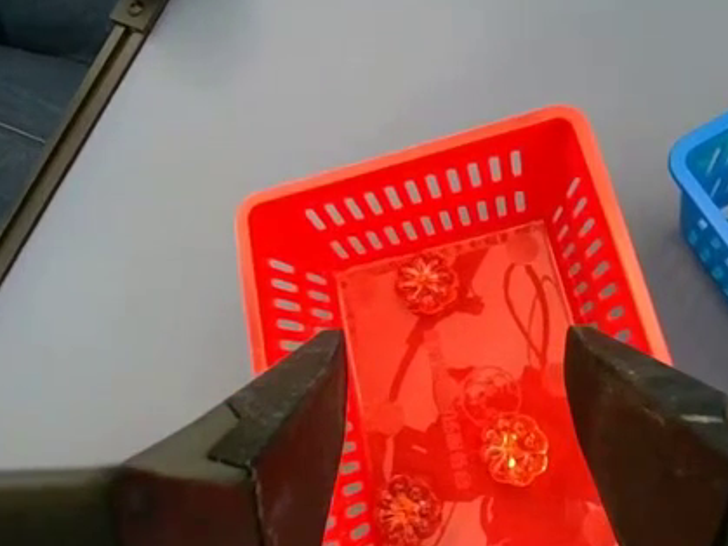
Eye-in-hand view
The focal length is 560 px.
[request] What depth does the camera see the spot at column 365, row 466 at?
[reply] 208mm.
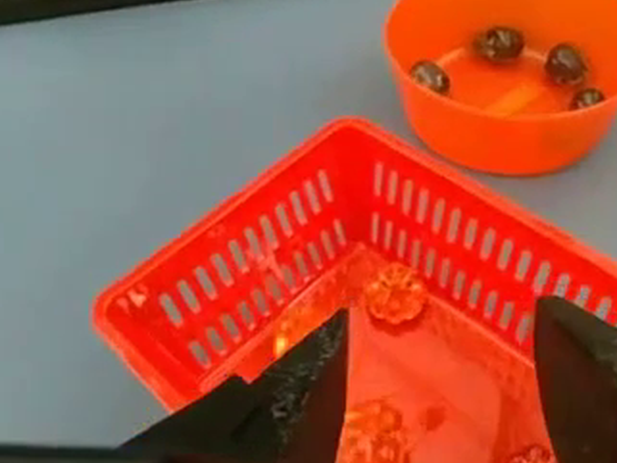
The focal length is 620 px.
[request] What depth does the camera see the spot at column 296, row 268 at?
[reply] 240mm.
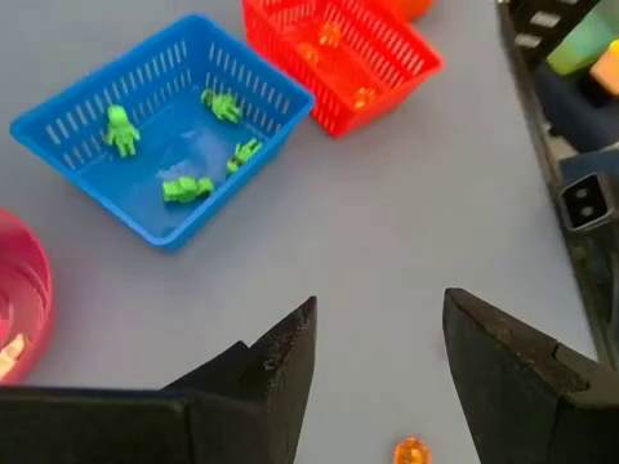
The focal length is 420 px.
[request] What depth does the camera see the spot at column 453, row 146 at?
[reply] 390mm.
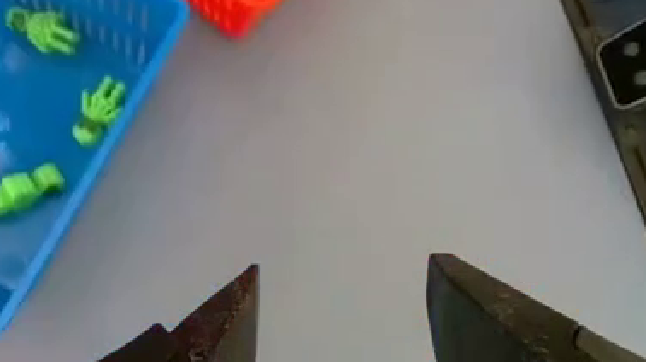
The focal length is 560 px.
[request] What depth does the camera see the spot at column 452, row 173 at?
[reply] 312mm.
